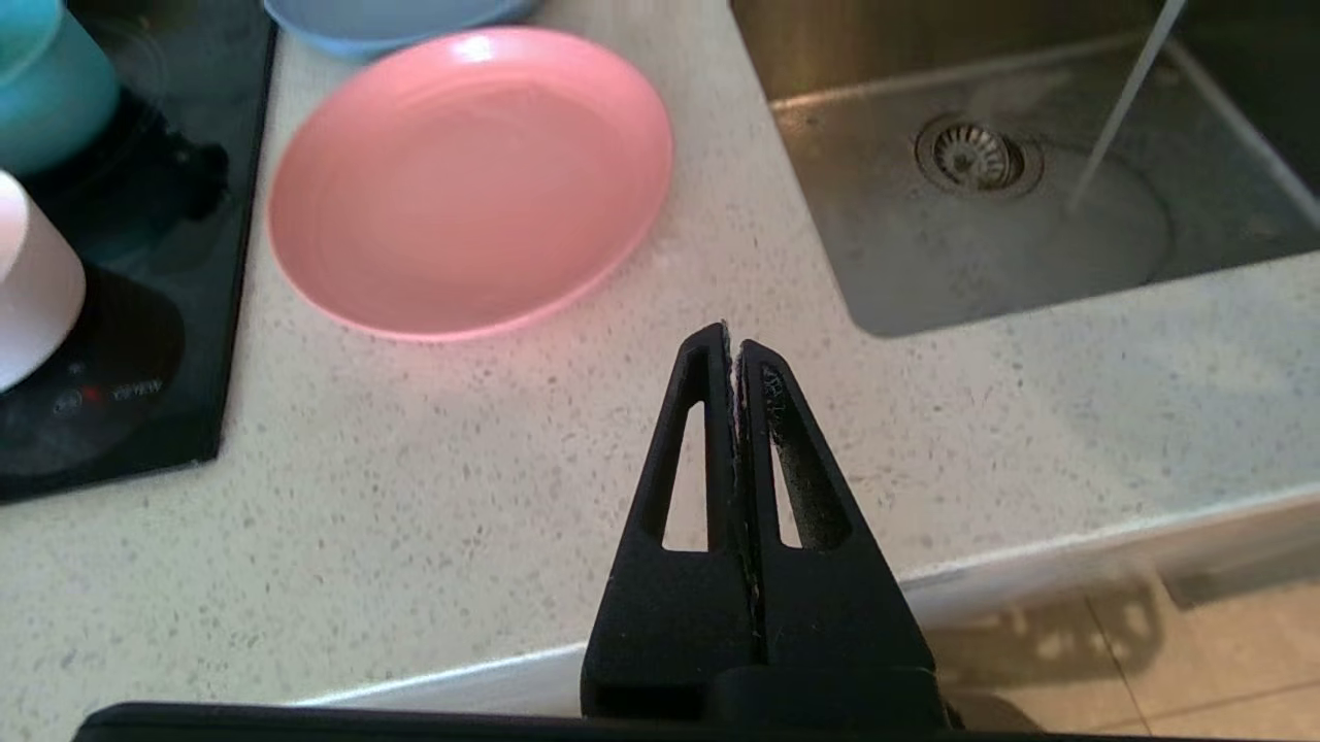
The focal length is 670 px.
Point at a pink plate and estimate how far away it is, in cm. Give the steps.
Location: (469, 181)
Edges: (268, 234), (671, 136)
Size in the image = √((671 - 268)² + (234 - 136)²) = 415 px
True size ≈ 21.0 cm
Depth = focal length · true size / size in the image = 670 · 21.0 / 415 = 33.9 cm
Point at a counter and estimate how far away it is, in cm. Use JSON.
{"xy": [413, 464], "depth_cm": 29.0}
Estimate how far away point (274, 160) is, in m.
0.390
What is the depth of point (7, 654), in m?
0.266
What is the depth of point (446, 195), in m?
0.367
